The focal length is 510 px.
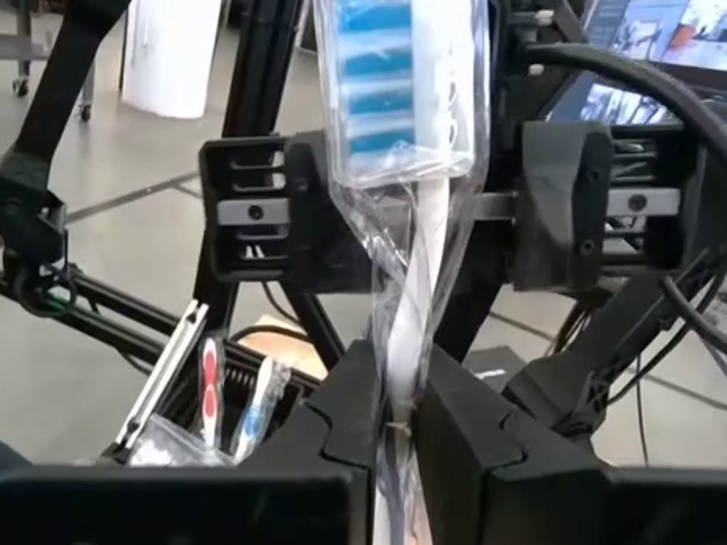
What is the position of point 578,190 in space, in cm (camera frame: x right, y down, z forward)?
(7.0, -2.7, 16.7)

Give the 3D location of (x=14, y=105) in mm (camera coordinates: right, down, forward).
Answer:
(-2416, -1156, 3414)

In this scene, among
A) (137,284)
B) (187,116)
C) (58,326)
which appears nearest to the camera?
(58,326)

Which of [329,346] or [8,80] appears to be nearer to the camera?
[329,346]

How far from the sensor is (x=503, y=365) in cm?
77.1

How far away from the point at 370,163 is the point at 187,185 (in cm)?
325.9

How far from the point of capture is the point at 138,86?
13.040ft

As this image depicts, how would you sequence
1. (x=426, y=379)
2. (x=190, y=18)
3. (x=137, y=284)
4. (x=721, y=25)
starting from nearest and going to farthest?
(x=426, y=379), (x=721, y=25), (x=137, y=284), (x=190, y=18)

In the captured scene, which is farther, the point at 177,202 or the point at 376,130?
the point at 177,202

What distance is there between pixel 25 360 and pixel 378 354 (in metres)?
1.836

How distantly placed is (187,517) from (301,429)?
0.032 meters

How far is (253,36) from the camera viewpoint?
39.8cm

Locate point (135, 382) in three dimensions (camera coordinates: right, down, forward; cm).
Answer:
(-74.2, 35.9, 162.2)

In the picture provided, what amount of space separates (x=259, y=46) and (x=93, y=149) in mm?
3248

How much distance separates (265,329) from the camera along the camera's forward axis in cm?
66.3

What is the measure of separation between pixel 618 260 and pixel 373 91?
0.433 feet

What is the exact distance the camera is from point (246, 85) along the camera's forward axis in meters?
0.416

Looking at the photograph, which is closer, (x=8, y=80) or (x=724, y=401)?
(x=724, y=401)

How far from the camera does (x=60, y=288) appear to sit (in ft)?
1.953

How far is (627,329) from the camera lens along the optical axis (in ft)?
1.414

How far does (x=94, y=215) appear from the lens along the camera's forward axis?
8.191 feet

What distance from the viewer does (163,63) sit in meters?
3.870

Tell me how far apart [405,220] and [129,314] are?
0.596m
